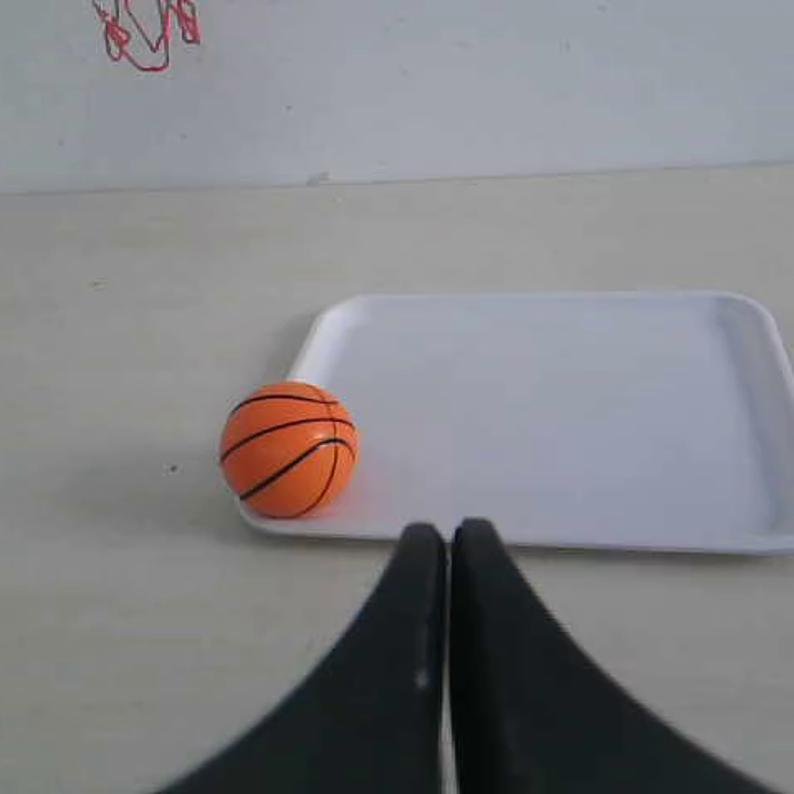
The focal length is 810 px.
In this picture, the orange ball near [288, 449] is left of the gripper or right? left
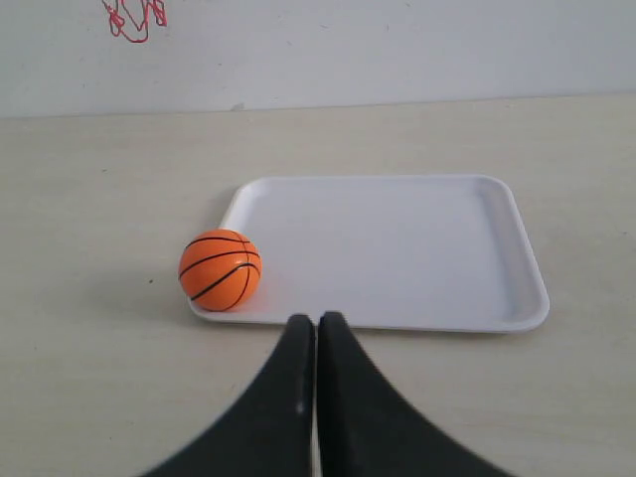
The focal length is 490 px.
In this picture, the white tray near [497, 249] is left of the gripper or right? right
